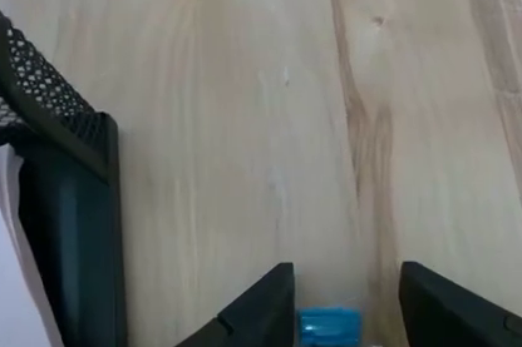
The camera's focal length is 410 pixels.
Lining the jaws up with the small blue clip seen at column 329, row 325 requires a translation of 0.4 centimetres to the left and 0.9 centimetres down.
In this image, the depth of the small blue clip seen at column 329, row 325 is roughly 10.4 centimetres.
